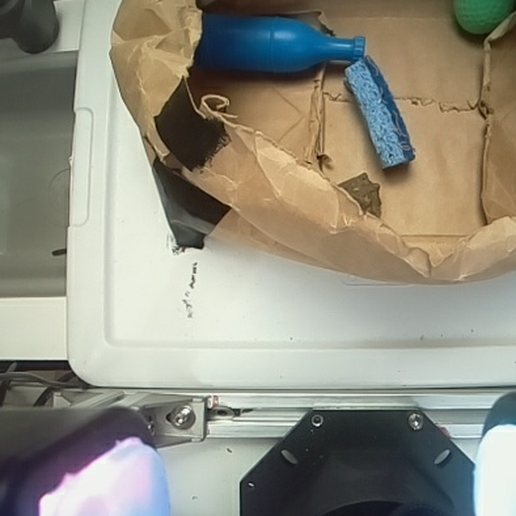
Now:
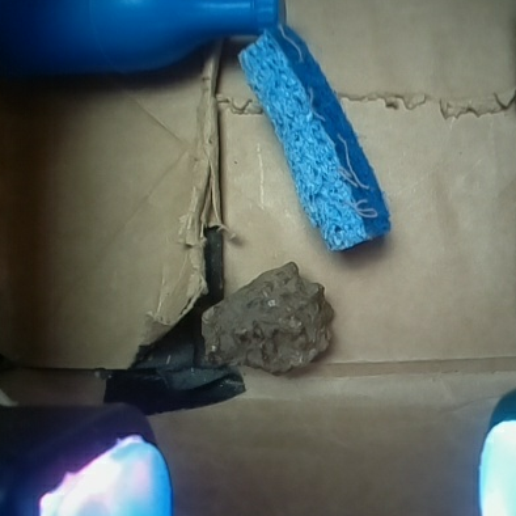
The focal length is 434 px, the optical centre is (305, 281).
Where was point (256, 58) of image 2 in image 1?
[354, 71]
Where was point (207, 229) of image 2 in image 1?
[317, 157]
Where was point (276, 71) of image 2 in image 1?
[364, 78]
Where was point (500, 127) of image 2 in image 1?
[469, 118]
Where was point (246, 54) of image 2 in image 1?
[350, 69]
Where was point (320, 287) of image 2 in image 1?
[378, 185]
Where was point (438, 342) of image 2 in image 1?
[434, 225]
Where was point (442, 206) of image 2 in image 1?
[438, 155]
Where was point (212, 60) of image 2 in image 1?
[322, 72]
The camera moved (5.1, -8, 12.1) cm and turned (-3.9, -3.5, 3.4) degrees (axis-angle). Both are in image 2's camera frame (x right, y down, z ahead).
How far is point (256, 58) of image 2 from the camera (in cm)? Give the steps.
Same point in image 1: (354, 71)
Lens distortion: small
Corrected for the turn = (354, 71) rotated by (3.9, 3.5, -3.4) degrees = (369, 28)
Parallax in x = 369 − 256 = 113 px
Pixels from centre = 369 − 305 = 64 px
Depth = (focal length × move right − pixels from centre × move ahead) / parallax = (434 × 5.1 − 64 × 12.1) / 113 = (2213.4 − 774.4) / 113 = 1439 / 113 = 12.7 cm
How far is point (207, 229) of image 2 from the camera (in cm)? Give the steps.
Same point in image 1: (317, 157)
Lens distortion: small
Corrected for the turn = (317, 157) rotated by (3.9, 3.5, -3.4) degrees = (336, 123)
Parallax in x = 336 − 207 = 129 px
Pixels from centre = 336 − 305 = 31 px
Depth = (focal length × move right − pixels from centre × move ahead) / parallax = (434 × 5.1 − 31 × 12.1) / 129 = (2213.4 − 375.1) / 129 = 1838.3 / 129 = 14.3 cm
